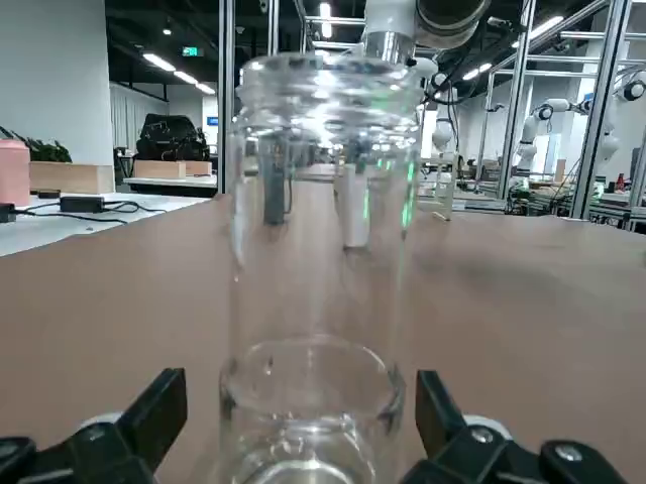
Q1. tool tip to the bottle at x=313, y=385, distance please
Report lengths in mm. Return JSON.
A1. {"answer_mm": 47}

